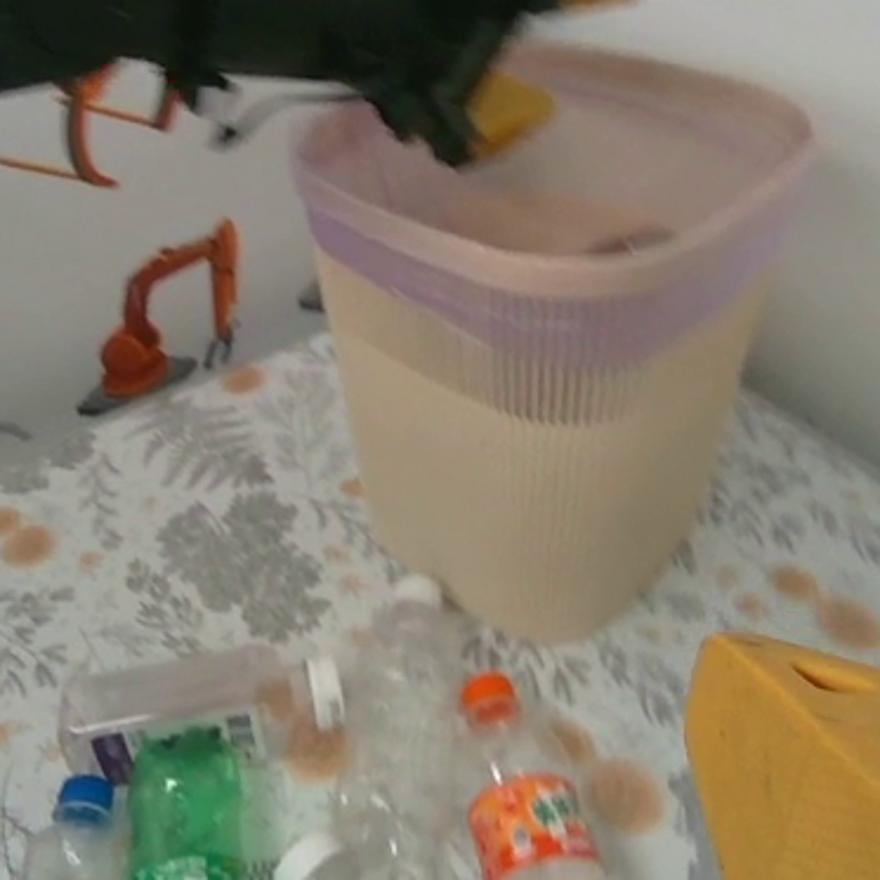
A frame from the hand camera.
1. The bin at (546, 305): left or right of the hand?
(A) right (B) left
A
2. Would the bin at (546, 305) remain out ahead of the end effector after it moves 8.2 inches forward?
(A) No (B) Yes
B
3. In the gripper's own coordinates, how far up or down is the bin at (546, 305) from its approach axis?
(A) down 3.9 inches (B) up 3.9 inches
A
